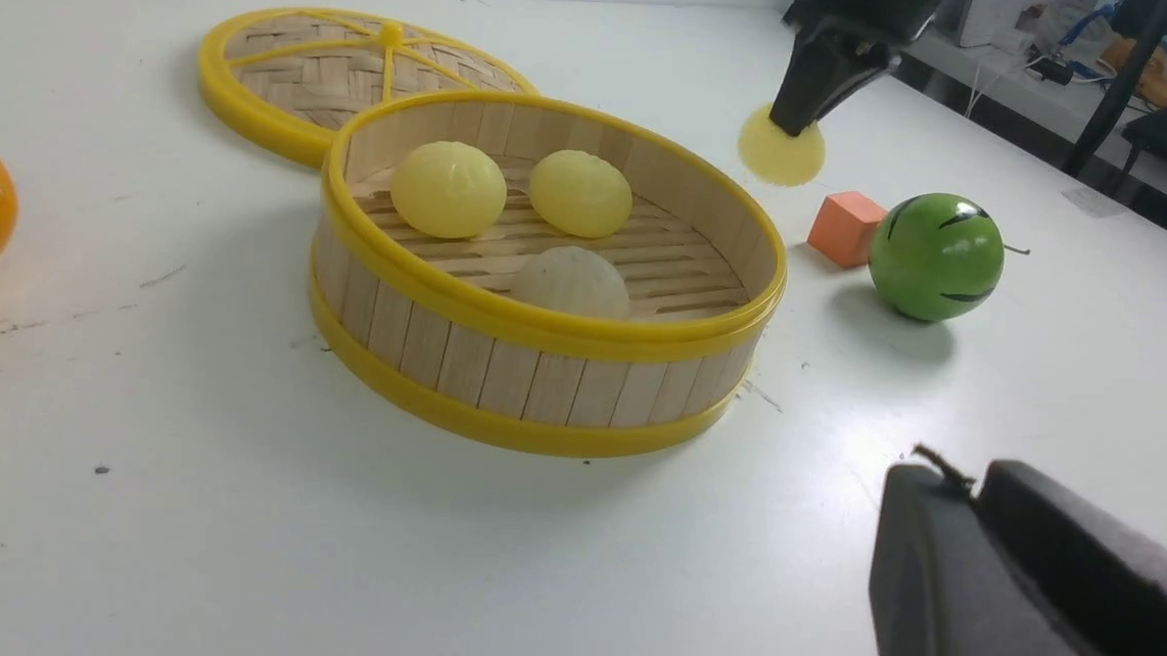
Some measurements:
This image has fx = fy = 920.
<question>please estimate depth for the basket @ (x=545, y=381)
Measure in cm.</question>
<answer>36.4 centimetres</answer>
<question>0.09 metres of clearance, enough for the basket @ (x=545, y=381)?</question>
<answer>nope</answer>
